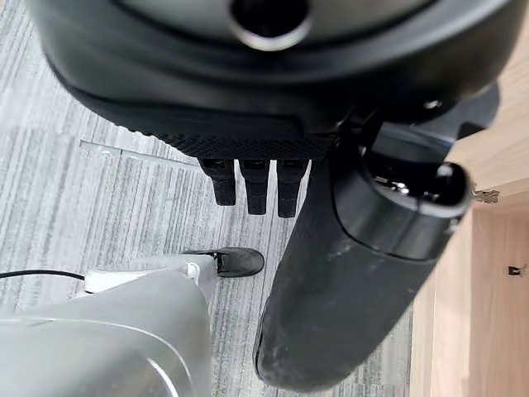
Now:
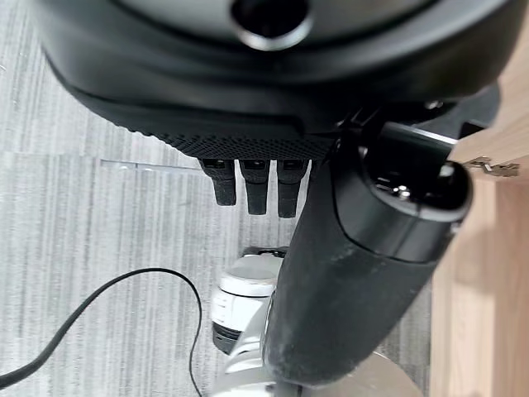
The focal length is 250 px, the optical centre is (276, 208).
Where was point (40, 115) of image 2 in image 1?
[16, 83]
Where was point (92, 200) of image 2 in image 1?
[63, 183]
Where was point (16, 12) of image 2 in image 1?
out of view
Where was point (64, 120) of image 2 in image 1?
[43, 92]
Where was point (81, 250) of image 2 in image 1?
[41, 239]
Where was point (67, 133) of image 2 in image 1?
[45, 106]
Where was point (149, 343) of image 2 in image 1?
hidden
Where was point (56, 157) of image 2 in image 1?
[27, 131]
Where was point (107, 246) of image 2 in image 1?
[74, 237]
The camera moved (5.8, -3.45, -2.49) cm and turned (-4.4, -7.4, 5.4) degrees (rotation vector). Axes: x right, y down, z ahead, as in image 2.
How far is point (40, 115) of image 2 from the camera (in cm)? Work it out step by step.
In image 1: (16, 83)
Lens distortion: too large to triangulate
Depth by eye ≈ 57.7 cm
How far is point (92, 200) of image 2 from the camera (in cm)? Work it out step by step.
In image 1: (63, 183)
Lens distortion: small
Without the rotation = (63, 183) rotated by (4.4, 7.4, -5.4) degrees = (110, 184)
Disparity in x = 110 − 92 = 18 px
Pixels from centre = 110 − 276 = -166 px
Depth = (focal length × move right − pixels from centre × move ahead) ÷ disparity = (250 × 5.8 − (-166) × (-2.49)) ÷ 18 = (1450 − 413.34) ÷ 18 = 1036.66 ÷ 18 = 57.6 cm
